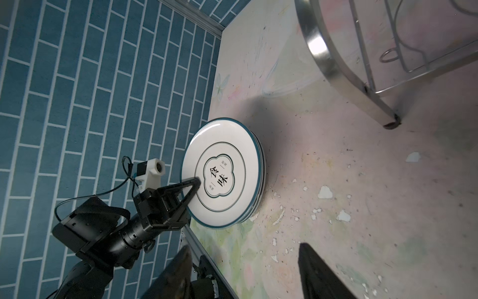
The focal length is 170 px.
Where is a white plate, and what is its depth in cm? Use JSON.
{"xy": [223, 159], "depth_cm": 31.6}
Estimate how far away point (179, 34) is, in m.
0.599
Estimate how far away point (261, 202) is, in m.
0.338
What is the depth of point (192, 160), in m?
0.340
